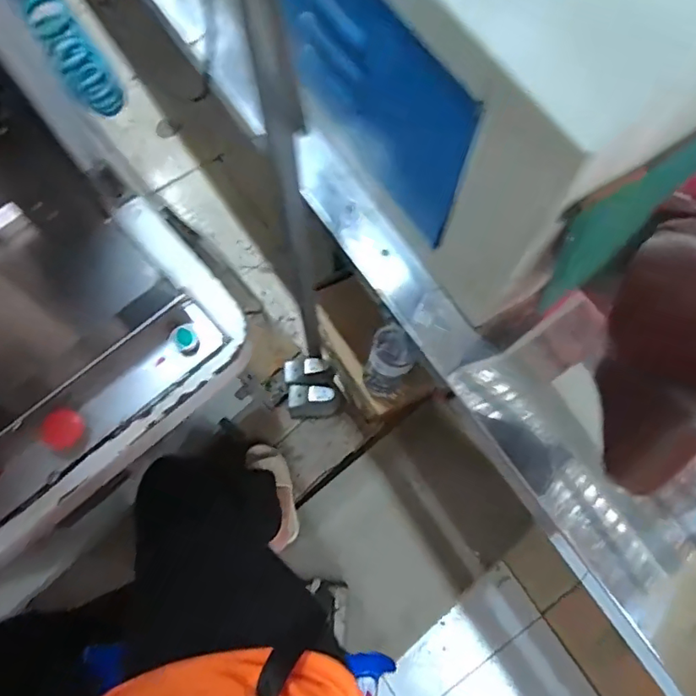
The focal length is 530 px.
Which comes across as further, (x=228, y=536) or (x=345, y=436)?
(x=345, y=436)

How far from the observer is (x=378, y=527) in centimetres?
131.9

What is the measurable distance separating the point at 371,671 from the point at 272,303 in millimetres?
1095

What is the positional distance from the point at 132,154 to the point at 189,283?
1.370m

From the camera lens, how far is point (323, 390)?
50.16 inches

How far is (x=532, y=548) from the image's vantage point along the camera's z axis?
1.267m

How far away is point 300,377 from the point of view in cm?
129.5

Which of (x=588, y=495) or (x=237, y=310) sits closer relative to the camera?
(x=237, y=310)

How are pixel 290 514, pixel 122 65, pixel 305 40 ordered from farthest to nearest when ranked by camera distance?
pixel 122 65, pixel 290 514, pixel 305 40

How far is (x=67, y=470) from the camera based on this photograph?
523 mm

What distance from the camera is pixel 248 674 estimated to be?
453 millimetres

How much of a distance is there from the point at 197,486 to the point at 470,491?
72.9cm

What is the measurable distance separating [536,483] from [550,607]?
55.8 cm

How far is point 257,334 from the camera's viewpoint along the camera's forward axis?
132.4 centimetres

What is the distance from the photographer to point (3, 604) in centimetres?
97.2

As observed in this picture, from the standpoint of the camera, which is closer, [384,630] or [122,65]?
[384,630]

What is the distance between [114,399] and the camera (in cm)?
54.9

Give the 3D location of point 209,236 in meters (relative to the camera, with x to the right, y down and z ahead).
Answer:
(-0.420, -0.340, 1.616)

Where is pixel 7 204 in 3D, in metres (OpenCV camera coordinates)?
(-0.368, -0.155, 0.575)

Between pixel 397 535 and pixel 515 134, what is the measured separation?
42.62 inches

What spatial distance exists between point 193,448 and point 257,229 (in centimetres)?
73.7

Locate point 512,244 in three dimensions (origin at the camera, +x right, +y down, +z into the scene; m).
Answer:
(0.162, -0.102, 0.524)

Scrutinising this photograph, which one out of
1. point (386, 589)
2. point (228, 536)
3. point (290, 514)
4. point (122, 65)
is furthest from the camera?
point (122, 65)
